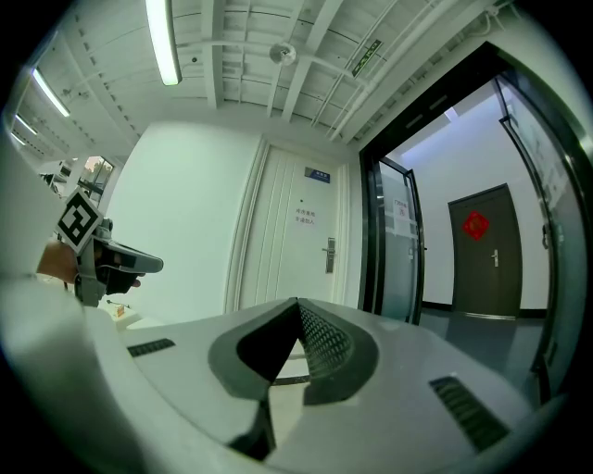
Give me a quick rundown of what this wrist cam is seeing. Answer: It's a fisheye view of an indoor space with white walls, exposed ceiling beams and pipes, and strip lights. A closed white door is in the middle, with an open glass doorway to its right leading to a dark door beyond. The gripper's jaws fill the bottom, and another handheld device with a black-and-white marker is at the left.
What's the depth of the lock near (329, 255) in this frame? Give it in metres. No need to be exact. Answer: 1.3
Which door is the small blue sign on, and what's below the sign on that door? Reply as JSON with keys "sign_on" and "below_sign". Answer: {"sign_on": "white door", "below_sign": "white paper notice with red text"}
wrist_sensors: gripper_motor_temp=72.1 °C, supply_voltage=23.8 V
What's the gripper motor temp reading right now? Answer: 72.1 °C
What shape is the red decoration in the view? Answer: It's a diamond, like a square turned on its corner.
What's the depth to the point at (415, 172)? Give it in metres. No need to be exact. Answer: 2.3
